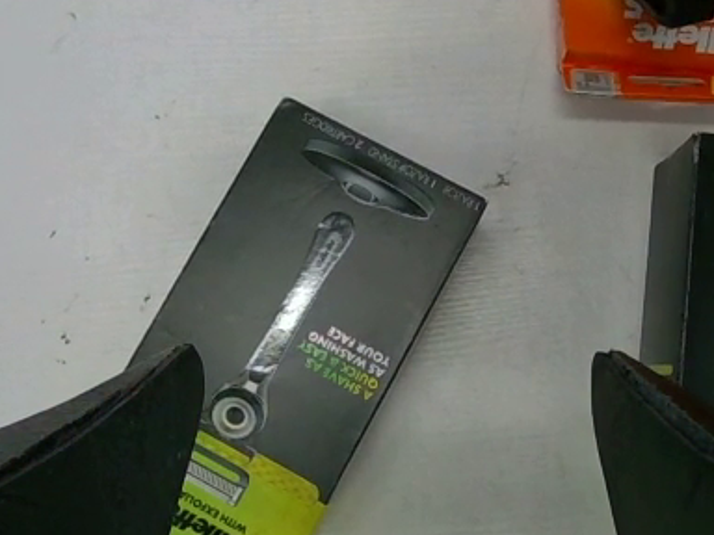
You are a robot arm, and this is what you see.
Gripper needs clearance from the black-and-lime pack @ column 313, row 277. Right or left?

right

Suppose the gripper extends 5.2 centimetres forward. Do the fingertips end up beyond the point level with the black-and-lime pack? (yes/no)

no

